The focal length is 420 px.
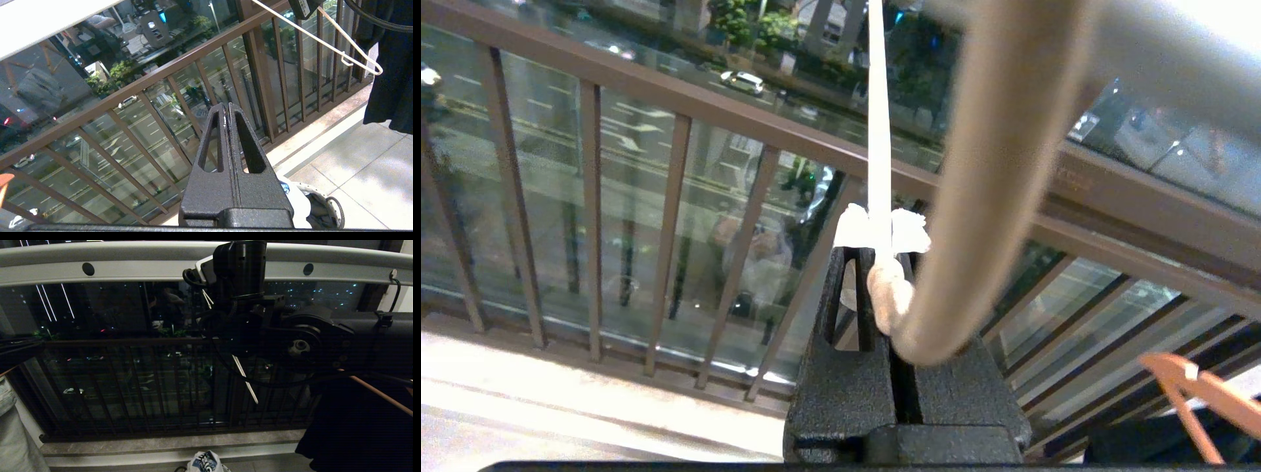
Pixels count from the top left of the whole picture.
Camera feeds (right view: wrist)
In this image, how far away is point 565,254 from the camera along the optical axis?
847mm

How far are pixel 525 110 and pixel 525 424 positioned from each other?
93.6cm

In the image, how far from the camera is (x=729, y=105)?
1.784ft

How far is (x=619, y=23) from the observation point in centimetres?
55.8

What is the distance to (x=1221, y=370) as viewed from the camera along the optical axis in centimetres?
83.5

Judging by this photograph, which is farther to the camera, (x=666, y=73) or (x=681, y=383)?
(x=681, y=383)

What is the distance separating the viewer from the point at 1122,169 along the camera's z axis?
607mm

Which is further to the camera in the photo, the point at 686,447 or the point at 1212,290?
the point at 686,447

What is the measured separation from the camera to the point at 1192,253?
2.194ft

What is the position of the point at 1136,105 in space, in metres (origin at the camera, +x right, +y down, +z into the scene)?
(0.390, -0.173, 0.552)

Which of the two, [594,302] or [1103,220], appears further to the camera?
[594,302]

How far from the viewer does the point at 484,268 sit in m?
0.90

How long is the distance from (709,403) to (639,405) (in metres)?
0.17

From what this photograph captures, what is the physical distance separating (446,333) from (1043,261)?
1.35 meters

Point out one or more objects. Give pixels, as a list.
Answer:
- cream wire hanger [879, 131]
- rail [1175, 58]

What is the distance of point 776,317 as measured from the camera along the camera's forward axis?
920 millimetres

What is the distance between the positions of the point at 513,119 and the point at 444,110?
0.11 metres

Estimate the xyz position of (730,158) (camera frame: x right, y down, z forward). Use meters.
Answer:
(-0.171, -0.120, 0.658)
